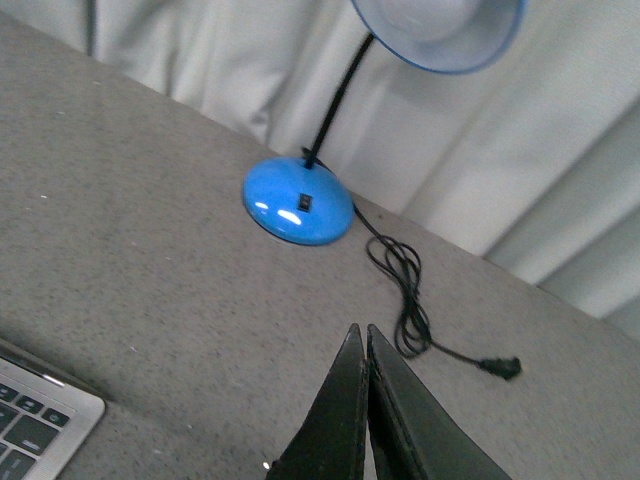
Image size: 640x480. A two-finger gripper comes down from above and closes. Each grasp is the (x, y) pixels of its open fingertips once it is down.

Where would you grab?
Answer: [[488, 354], [499, 385]]

